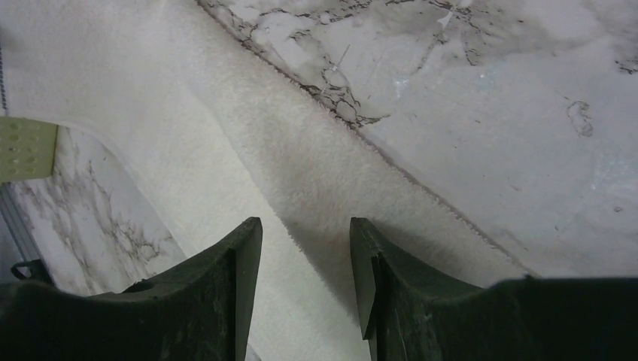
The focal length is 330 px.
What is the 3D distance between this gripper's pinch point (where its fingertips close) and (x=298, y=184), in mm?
30

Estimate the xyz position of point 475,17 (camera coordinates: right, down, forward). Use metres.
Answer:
(0.059, -0.064, 0.124)

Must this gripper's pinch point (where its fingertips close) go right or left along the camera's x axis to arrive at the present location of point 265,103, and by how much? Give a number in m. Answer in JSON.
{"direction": "left", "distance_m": 0.024}

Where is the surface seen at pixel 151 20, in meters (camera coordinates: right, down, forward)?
(-0.123, -0.117, 0.233)

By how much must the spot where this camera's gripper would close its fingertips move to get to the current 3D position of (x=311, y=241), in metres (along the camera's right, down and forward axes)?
(0.002, 0.013, 0.024)

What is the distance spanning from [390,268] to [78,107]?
12.38 inches

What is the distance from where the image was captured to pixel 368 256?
0.10 m

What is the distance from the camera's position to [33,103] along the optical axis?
259 millimetres

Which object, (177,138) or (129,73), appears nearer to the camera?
(177,138)

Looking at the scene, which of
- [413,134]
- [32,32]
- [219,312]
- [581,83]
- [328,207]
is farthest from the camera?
[32,32]

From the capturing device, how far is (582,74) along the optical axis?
0.11 m

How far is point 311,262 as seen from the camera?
17.5 cm

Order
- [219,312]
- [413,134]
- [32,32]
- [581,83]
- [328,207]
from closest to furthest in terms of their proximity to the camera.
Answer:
[219,312], [581,83], [413,134], [328,207], [32,32]

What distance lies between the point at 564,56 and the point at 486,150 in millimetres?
40

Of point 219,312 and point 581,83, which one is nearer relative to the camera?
point 219,312

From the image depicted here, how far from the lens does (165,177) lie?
0.24m

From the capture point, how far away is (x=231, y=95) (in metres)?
0.19

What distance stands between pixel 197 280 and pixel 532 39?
134mm

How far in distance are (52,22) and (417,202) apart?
28.6 centimetres

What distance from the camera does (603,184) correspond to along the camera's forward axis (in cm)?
10.8

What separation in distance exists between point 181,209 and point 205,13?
134mm

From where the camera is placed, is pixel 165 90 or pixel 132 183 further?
pixel 132 183

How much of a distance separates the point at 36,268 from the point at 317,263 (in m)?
0.49

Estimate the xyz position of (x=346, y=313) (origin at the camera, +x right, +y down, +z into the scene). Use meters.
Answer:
(0.013, 0.067, 0.166)

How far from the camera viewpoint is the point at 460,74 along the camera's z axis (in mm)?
129

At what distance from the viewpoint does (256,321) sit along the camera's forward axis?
200 millimetres

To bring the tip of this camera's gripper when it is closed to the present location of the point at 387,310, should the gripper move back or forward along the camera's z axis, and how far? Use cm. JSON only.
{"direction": "back", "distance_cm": 7.6}
